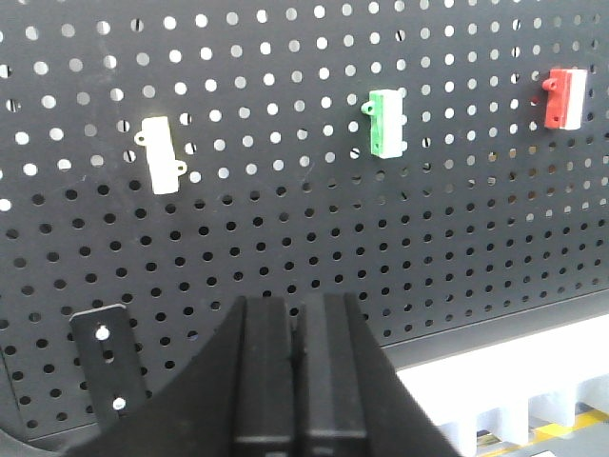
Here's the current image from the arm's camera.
Prompt: Please verify whether the lens is less than 440 millimeters from the spot at (27, 226). Reply YES or NO.
Response: YES

Prompt: closest to cam between the spot at (148, 316) and the spot at (583, 120)?
Response: The spot at (148, 316)

Prompt: Please report the distance between the lens and the spot at (422, 380). (in mm)
Response: 320 millimeters

Prompt: distance from camera to the spot at (572, 67)? (in mm)
Response: 312 millimeters

